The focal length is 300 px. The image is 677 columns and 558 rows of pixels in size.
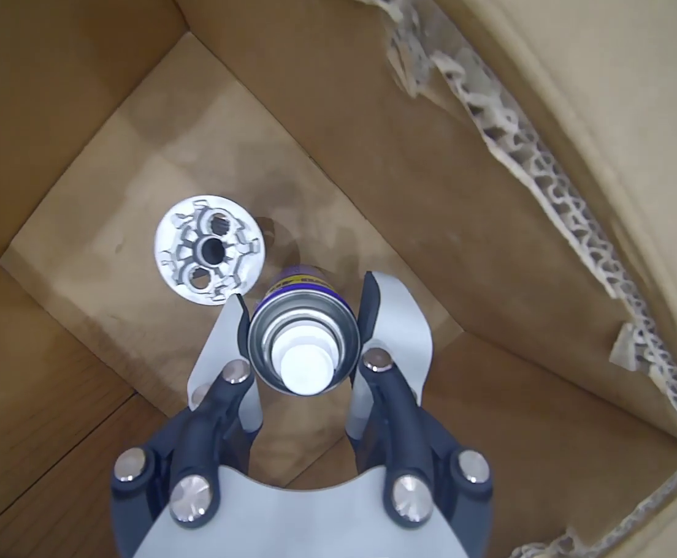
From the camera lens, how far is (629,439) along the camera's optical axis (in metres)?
0.122

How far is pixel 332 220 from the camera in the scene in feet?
0.719

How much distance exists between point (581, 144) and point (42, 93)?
22.2cm

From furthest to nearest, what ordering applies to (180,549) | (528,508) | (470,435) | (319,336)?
(470,435), (528,508), (319,336), (180,549)

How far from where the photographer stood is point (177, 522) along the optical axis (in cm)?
5.1

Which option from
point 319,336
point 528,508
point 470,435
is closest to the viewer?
point 319,336

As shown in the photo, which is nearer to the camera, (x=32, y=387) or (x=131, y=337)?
(x=32, y=387)

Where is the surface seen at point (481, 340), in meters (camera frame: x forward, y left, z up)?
(0.225, -0.104, -0.047)

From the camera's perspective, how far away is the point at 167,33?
17.3cm

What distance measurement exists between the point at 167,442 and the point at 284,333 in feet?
0.136

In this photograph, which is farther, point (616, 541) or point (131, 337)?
point (131, 337)

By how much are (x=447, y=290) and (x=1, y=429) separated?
0.882ft

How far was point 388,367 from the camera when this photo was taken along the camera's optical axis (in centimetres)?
8.8

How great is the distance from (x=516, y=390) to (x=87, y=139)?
319mm

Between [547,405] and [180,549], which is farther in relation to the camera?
[547,405]

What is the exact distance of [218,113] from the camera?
200 mm

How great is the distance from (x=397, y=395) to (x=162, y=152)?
0.218 meters

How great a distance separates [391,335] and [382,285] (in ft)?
0.070

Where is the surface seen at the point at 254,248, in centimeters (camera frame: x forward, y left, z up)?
(17.6, 5.1, 1.6)

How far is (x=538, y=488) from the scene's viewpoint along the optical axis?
0.435ft

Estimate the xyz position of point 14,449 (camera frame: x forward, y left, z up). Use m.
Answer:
(0.133, 0.171, -0.091)

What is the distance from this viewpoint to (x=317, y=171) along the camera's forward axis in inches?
8.37

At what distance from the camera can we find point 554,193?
0.070 meters
